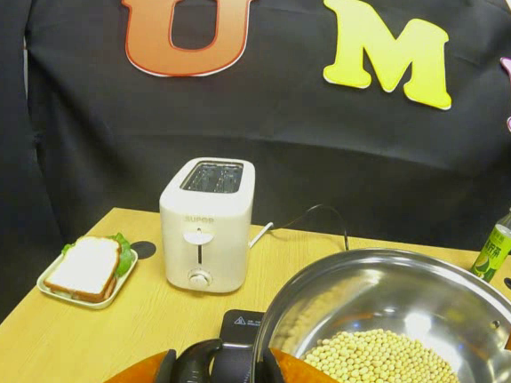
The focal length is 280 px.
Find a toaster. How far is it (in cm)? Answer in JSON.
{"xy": [206, 222], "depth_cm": 33.5}
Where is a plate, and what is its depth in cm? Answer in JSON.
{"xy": [99, 305], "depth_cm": 34.6}
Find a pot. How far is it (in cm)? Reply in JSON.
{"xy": [399, 335], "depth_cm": 21.8}
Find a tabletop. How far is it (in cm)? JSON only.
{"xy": [52, 343], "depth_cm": 29.1}
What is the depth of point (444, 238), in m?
0.627
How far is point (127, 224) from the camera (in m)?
0.572
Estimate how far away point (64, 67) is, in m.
0.463
